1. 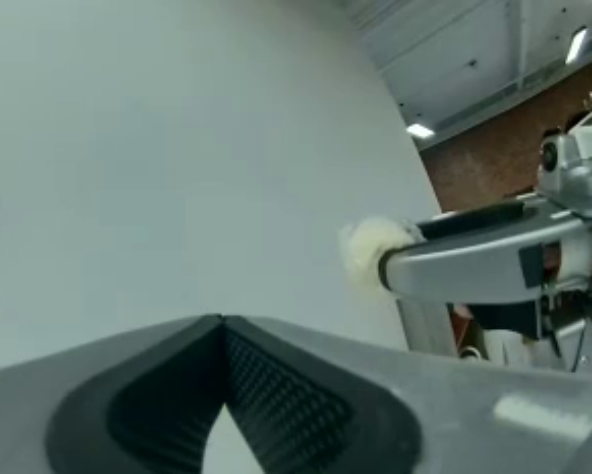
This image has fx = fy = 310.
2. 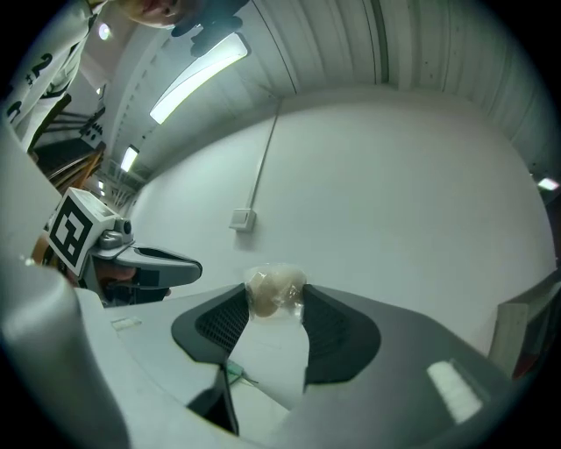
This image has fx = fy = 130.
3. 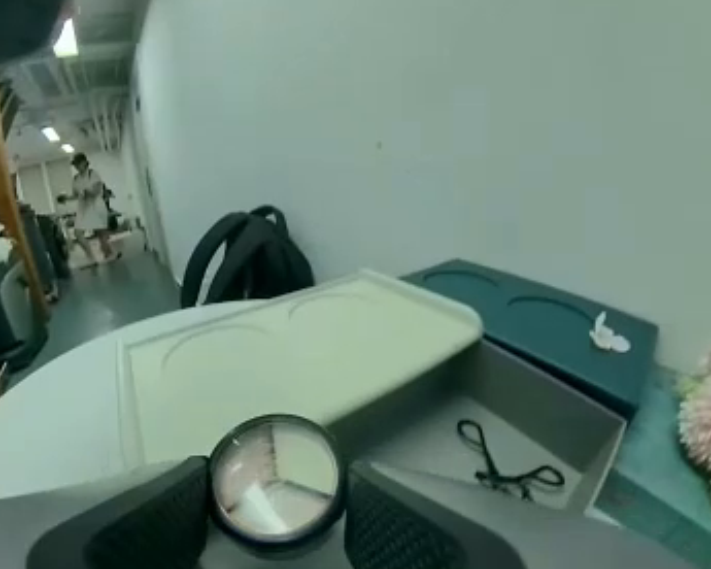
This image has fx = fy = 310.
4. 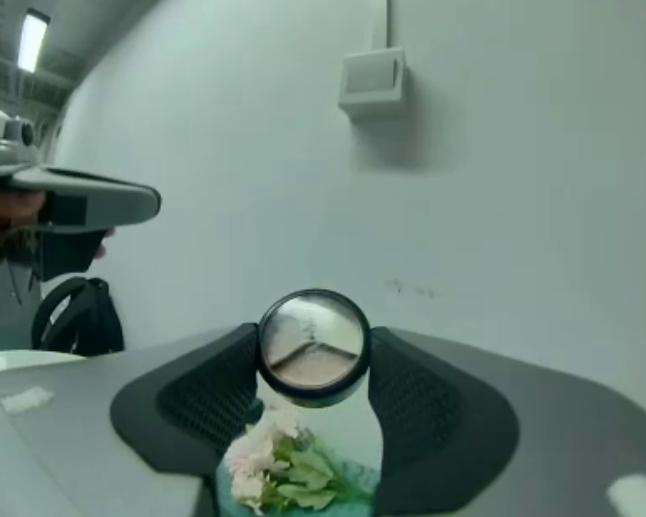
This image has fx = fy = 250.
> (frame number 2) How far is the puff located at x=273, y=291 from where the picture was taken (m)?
0.091 m.
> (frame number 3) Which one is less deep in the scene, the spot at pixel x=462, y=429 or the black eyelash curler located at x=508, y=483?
The black eyelash curler located at x=508, y=483.
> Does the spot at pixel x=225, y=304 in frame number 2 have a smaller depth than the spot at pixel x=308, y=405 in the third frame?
Yes.
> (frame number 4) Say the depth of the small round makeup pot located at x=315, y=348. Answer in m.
0.099 m.
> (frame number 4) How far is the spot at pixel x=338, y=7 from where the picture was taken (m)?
0.316 m.
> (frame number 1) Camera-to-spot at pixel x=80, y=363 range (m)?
0.062 m.
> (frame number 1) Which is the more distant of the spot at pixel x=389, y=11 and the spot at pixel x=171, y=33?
The spot at pixel x=389, y=11.
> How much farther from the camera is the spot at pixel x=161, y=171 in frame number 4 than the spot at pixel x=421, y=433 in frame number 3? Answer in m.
0.352 m.
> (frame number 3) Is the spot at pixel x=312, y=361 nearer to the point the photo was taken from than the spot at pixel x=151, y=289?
Yes.
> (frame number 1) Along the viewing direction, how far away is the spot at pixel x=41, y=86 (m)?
0.284 m.
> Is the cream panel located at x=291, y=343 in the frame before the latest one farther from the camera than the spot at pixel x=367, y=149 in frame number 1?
No.
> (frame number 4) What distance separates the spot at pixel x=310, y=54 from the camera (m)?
0.349 m.
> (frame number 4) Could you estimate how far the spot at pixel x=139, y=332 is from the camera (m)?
0.627 m.
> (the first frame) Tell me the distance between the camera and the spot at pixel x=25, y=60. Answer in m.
0.264 m.
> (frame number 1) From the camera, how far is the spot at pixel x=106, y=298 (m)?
0.324 m.
